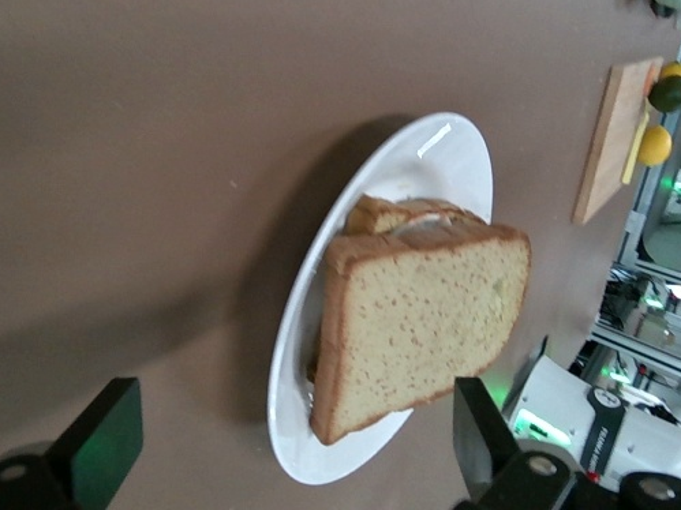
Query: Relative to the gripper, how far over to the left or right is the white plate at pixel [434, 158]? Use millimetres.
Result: It comes to 71 millimetres right.
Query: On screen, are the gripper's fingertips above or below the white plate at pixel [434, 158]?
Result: In the shot, the gripper's fingertips are below the white plate at pixel [434, 158].
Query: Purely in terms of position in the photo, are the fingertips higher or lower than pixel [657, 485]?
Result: The fingertips are higher in the photo.
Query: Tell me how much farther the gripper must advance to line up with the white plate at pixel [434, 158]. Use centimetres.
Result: I'd say 15.6 centimetres.
